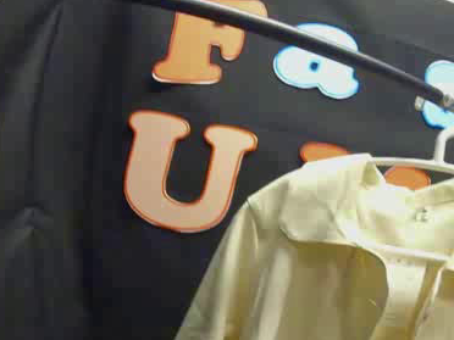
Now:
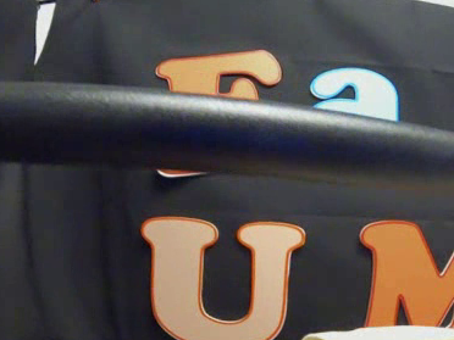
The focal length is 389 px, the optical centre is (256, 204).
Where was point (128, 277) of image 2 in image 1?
[108, 161]
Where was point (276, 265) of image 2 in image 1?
[229, 162]
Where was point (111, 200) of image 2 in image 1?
[110, 94]
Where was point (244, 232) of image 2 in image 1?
[210, 131]
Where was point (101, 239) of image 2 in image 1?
[93, 126]
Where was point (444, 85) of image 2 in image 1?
[403, 54]
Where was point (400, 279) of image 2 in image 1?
hidden
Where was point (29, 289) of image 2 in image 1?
[27, 159]
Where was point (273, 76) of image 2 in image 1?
[261, 21]
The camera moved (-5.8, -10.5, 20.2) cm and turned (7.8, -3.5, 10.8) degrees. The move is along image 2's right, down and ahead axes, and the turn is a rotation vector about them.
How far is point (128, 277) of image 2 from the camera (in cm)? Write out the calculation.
Same point in image 1: (108, 161)
Lens distortion: too large to triangulate
Depth ≈ 77.5 cm
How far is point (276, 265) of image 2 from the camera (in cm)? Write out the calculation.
Same point in image 1: (229, 162)
Lens distortion: too large to triangulate
Depth ≈ 74.2 cm
